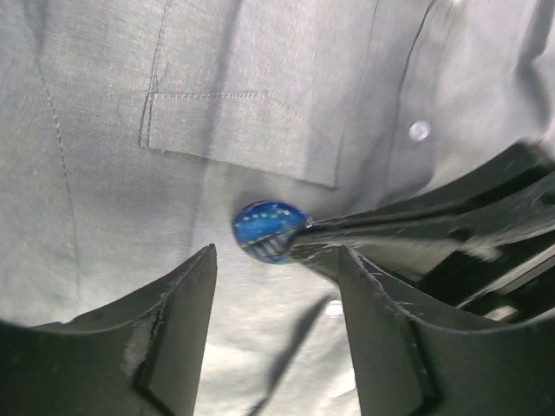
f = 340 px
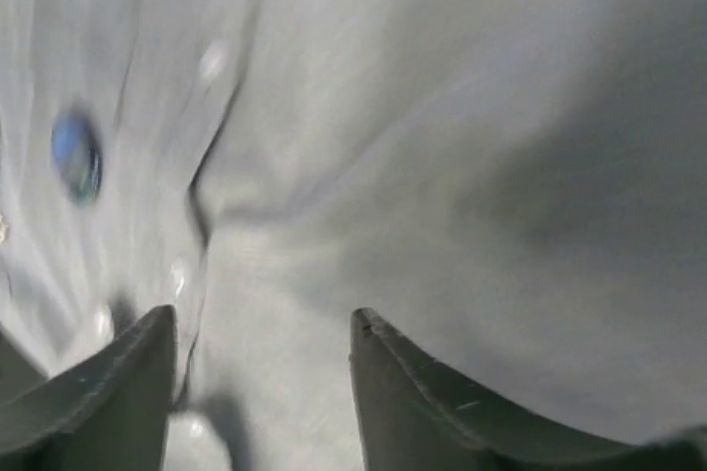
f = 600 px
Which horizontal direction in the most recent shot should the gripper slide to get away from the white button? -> right
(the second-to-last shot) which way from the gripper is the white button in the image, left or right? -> right
